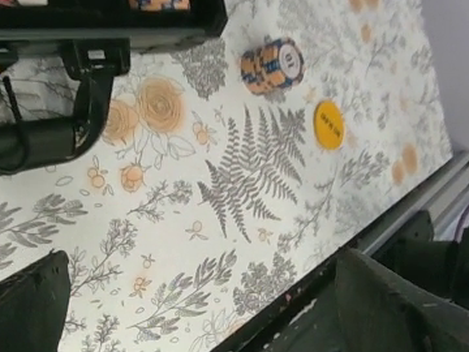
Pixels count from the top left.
Should the end effector go left or right so it's aligned with the yellow round button at (x=327, y=115)?
=> With respect to the fingers, the yellow round button at (x=327, y=115) is located on the right.
Project the fingertip-to-yellow round button at (x=327, y=115) vector onto the approach axis: how long is it? No need to be exact.
=> For the fingertips to be even with the yellow round button at (x=327, y=115), the arm must advance 304 millimetres.
